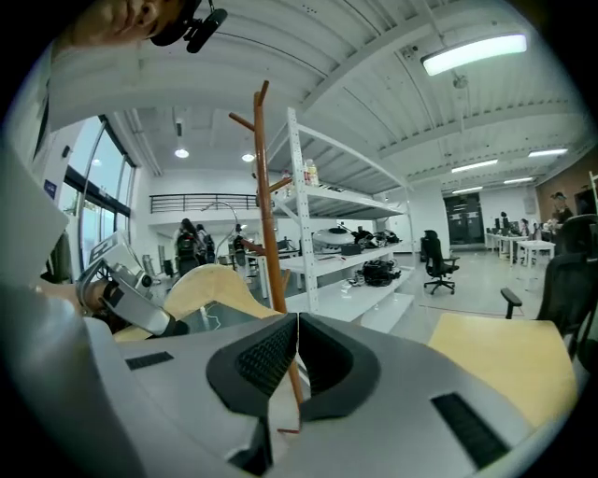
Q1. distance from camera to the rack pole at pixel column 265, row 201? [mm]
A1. 347mm

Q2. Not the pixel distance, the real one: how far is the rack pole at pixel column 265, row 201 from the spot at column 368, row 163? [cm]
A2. 122.0cm

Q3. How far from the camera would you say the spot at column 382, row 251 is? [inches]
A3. 42.9in

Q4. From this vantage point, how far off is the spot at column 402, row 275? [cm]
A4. 145.3cm

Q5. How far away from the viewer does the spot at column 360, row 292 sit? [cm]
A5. 119.1cm

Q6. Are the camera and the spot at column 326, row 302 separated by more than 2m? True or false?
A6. false

